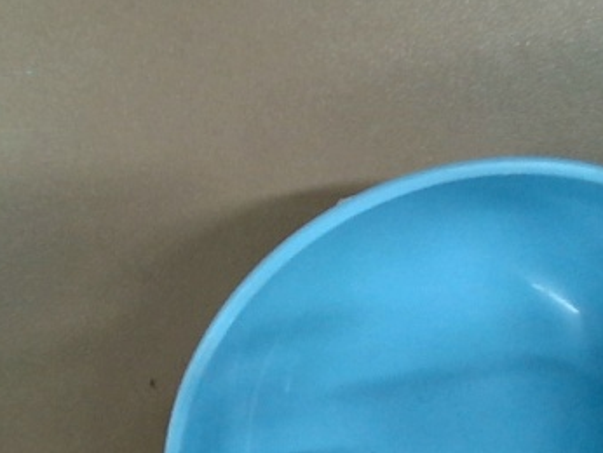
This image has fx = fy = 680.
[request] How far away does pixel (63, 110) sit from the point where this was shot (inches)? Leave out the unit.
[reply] 6.7
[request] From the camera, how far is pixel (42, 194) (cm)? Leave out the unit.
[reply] 17.3
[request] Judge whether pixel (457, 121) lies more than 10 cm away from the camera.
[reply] yes
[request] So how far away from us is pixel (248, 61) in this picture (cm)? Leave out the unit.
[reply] 17.1
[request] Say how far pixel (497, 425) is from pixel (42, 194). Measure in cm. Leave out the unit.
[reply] 13.6
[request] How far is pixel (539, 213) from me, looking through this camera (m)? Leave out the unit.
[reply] 0.152
